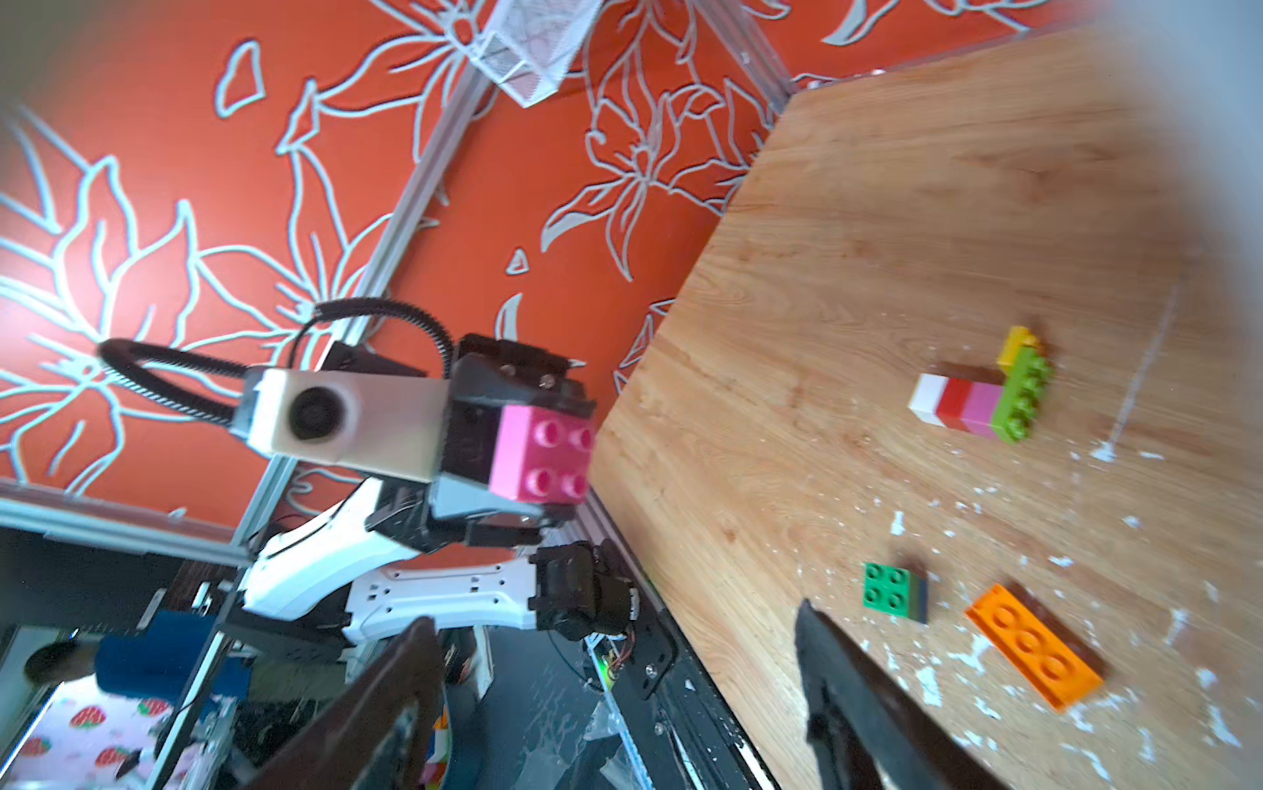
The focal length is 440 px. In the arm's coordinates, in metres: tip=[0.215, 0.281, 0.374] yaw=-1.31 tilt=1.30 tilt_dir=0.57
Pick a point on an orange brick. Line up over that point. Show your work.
Orange brick: at (1063, 679)
Spot straight below the gripper: (1044, 739)
Offset right in the picture: about 0.027 m
Offset up in the picture: about 0.026 m
Picture right, in the arm's axes = (cos(yaw), sin(yaw)) = (cos(-1.31), sin(-1.31)) = (0.258, -0.966)
Picture up, in the arm's axes = (-sin(yaw), cos(yaw)) = (0.966, 0.258)
Move = offset right * picture right + offset up * picture up = 0.027 * (0.258, -0.966) + 0.026 * (0.966, 0.258) = (0.032, -0.019) m
Target = tip + move = (0.215, 0.281) + (0.032, -0.019) = (0.247, 0.262) m
Distance to move = sqrt(0.032^2 + (-0.019)^2) = 0.037 m
Lined up already (within 0.02 m)? 0.037 >= 0.02, so no
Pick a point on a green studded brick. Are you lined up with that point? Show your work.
Green studded brick: at (1015, 413)
Spot straight below the gripper: (1044, 739)
Offset right in the picture: about 0.079 m (measured in the arm's xy plane; from this camera angle, the point appears left of the landing spot)
Offset up in the picture: about 0.180 m
Picture right, in the arm's axes = (cos(yaw), sin(yaw)) = (cos(-1.31), sin(-1.31)) = (0.258, -0.966)
Picture up, in the arm's axes = (-sin(yaw), cos(yaw)) = (0.966, 0.258)
Move = offset right * picture right + offset up * picture up = 0.079 * (0.258, -0.966) + 0.180 * (0.966, 0.258) = (0.194, -0.030) m
Target = tip + move = (0.215, 0.281) + (0.194, -0.030) = (0.409, 0.251) m
Distance to move = sqrt(0.194^2 + (-0.030)^2) = 0.196 m
Lined up (within 0.02 m)? 0.196 >= 0.02, so no
